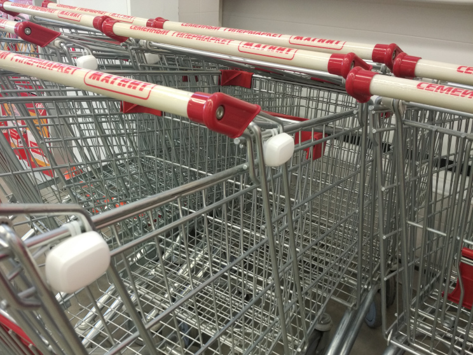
range to the white plastic knob @ (x=77, y=262) = 21 inches.
measured depth of the red plastic end cap @ (x=222, y=110) = 26 inches.
the cart wheel @ (x=374, y=313) distance to camera = 57 inches.
